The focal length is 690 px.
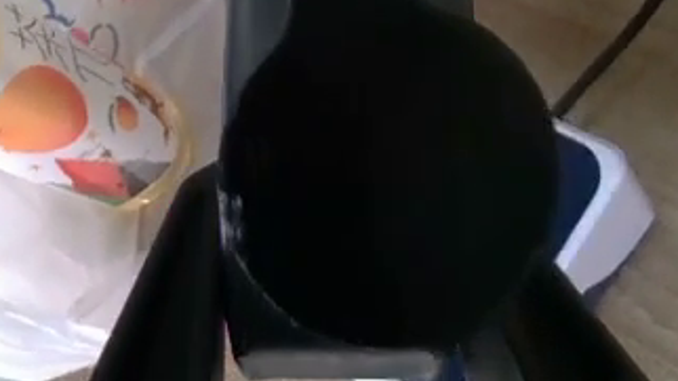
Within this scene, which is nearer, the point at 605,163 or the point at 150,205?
the point at 605,163

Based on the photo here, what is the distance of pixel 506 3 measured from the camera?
10.92 inches

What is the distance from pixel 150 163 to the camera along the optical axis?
323mm

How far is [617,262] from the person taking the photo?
220mm

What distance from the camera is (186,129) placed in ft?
1.108

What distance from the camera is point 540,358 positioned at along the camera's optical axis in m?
0.087

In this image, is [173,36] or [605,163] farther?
[173,36]

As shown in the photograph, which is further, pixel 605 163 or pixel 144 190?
pixel 144 190

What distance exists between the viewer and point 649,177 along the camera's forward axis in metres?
0.230

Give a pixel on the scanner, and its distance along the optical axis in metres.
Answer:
(601, 215), 0.196 metres

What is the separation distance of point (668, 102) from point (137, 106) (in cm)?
21.5

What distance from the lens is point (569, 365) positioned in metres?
0.087

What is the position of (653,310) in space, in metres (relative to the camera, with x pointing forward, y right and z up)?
(0.216, 0.095, -0.037)

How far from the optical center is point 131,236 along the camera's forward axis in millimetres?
332

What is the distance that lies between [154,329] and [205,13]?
29.5 centimetres

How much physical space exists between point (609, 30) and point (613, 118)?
3.4 centimetres

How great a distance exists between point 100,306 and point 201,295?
21.1cm

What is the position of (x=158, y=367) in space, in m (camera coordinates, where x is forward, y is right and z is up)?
(0.086, -0.023, -0.023)
